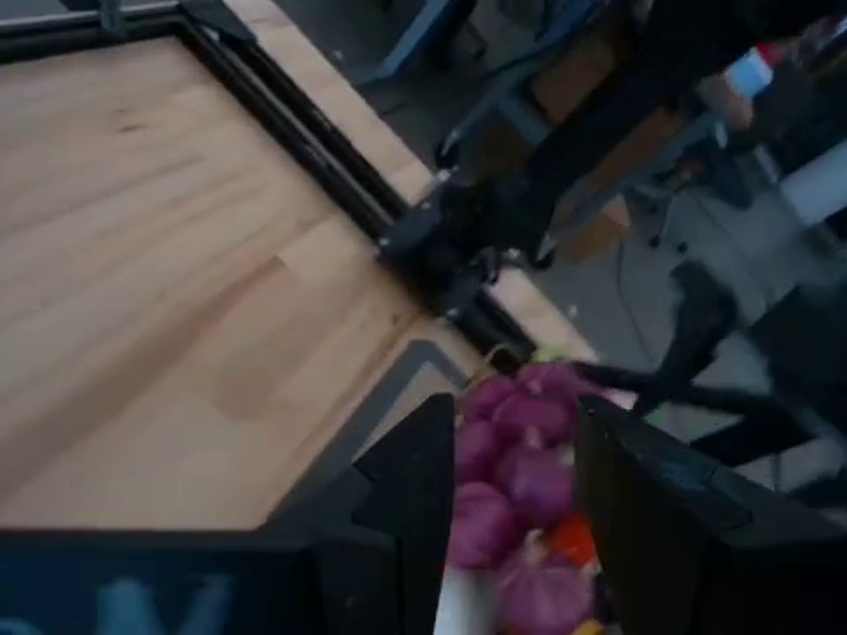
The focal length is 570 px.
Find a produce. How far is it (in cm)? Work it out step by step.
Position in the image: (486, 537)
Edge pixels: (481, 567), (492, 487)
Size in the image = sqrt((492 - 481)^2 + (567 - 487)^2) = 81 px
Physical size: about 4.3 cm
Depth = focal length * physical size / size in the image = 570 * 4.3 / 81 = 30.3 cm
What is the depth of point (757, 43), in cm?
42.5
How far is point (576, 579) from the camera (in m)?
0.297
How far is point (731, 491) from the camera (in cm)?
6.7
